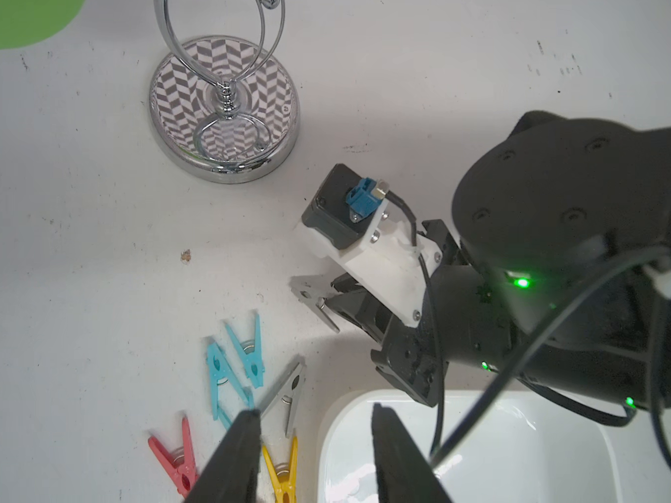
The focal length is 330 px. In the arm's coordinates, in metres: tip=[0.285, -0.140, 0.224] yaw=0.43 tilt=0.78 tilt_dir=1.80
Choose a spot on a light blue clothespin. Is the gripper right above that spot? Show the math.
Light blue clothespin: pixel (253, 362)
Going straight down, the gripper lands at: (246, 356)
Gap right in the picture ≈ 0.007 m
Gap up in the picture ≈ -0.004 m
Picture right, in the arm's axes = (cos(yaw), sin(yaw)) = (cos(0.43), sin(0.43)) = (0.909, 0.417)
Picture up, in the arm's axes = (-sin(yaw), cos(yaw)) = (-0.417, 0.909)
Move = gap right × picture right + gap up × picture up = 0.007 × (0.909, 0.417) + (-0.004) × (-0.417, 0.909) = (0.008, -0.001) m
New position = tip + move = (0.285, -0.140) + (0.008, -0.001) = (0.293, -0.141) m
Length of the move = √(0.008² + (-0.001)²) = 0.008 m
Lined up (within 0.02 m)? 0.008 < 0.02, so yes
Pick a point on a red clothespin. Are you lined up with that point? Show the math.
Red clothespin: pixel (180, 467)
Going straight down, the gripper lands at: (246, 356)
Gap right in the picture ≈ -0.049 m
Gap up in the picture ≈ -0.075 m
Picture right, in the arm's axes = (cos(yaw), sin(yaw)) = (cos(0.43), sin(0.43)) = (0.909, 0.417)
Picture up, in the arm's axes = (-sin(yaw), cos(yaw)) = (-0.417, 0.909)
Move = gap right × picture right + gap up × picture up = -0.049 × (0.909, 0.417) + (-0.075) × (-0.417, 0.909) = (-0.013, -0.089) m
New position = tip + move = (0.285, -0.140) + (-0.013, -0.089) = (0.272, -0.229) m
Length of the move = √((-0.013)² + (-0.089)²) = 0.090 m
Lined up (within 0.02 m)? 0.090 ≥ 0.02, so no
